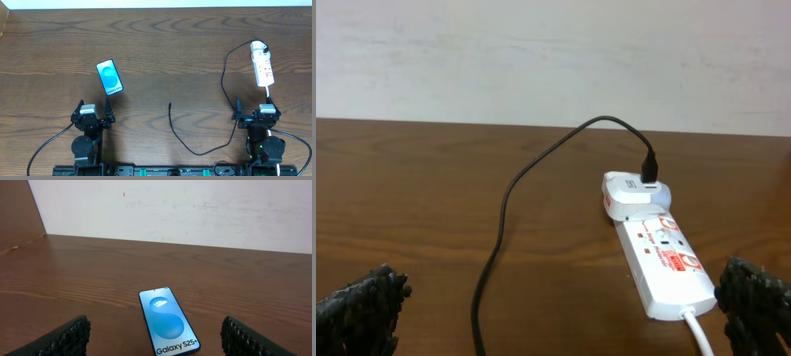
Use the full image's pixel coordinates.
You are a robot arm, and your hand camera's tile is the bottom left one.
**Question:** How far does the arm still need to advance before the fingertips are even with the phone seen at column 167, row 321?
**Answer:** 14.5cm

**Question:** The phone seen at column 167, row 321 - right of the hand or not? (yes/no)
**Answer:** yes

